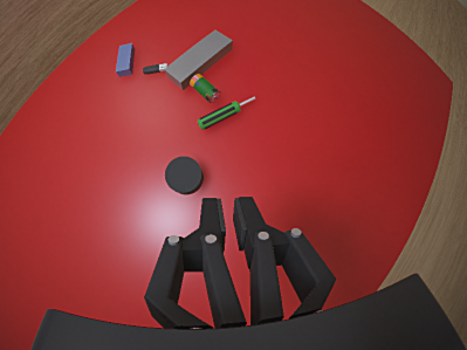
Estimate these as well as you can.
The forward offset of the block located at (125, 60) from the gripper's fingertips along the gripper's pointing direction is 13.6 inches.
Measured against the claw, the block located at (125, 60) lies left.
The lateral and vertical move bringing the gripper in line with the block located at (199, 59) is 0.4 inches to the left and 2.9 inches up.
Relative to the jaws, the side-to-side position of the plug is 3.8 inches to the left.
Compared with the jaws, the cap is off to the left.
